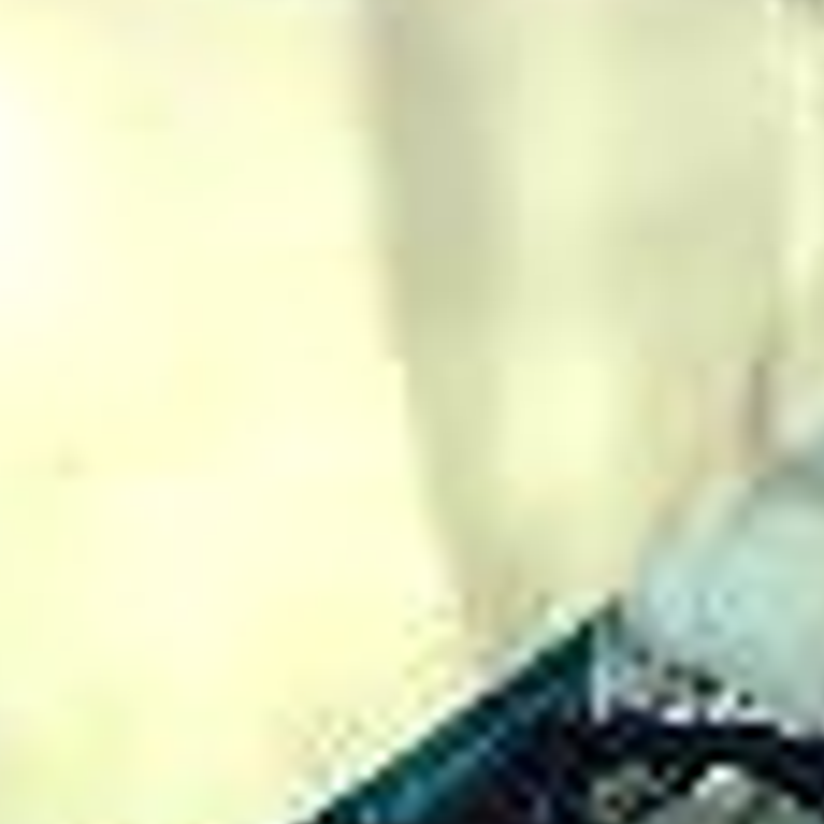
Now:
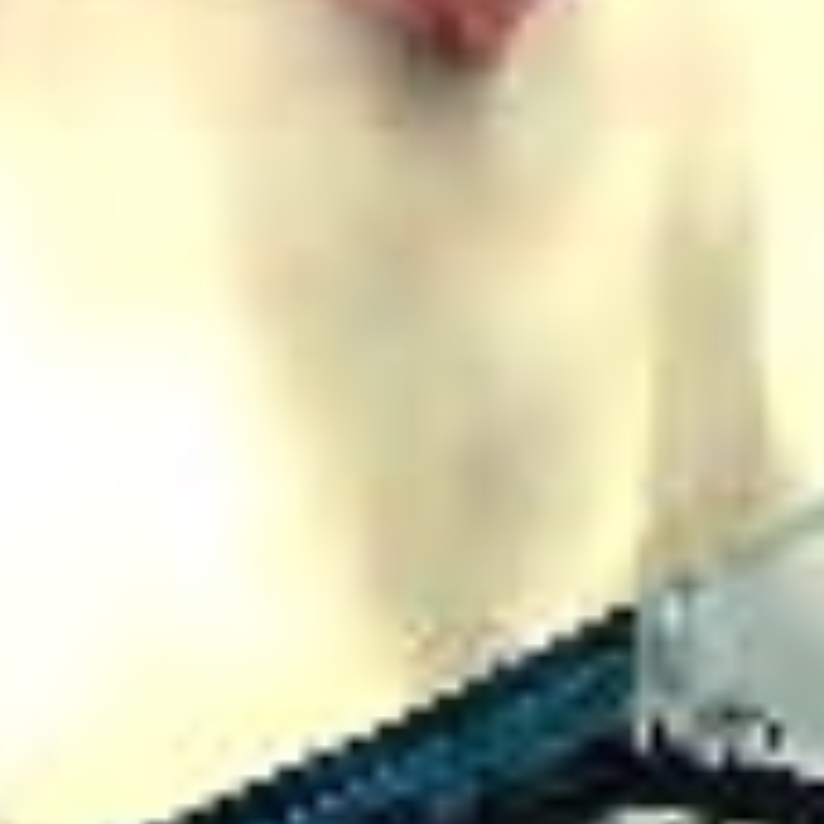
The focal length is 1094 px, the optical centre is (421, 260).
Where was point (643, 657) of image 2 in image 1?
[619, 628]
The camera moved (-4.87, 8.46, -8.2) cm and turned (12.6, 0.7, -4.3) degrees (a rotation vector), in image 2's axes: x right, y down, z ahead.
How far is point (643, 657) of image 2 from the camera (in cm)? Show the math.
In image 1: (619, 628)
Lens distortion: too large to triangulate
Depth ~ 52.2 cm
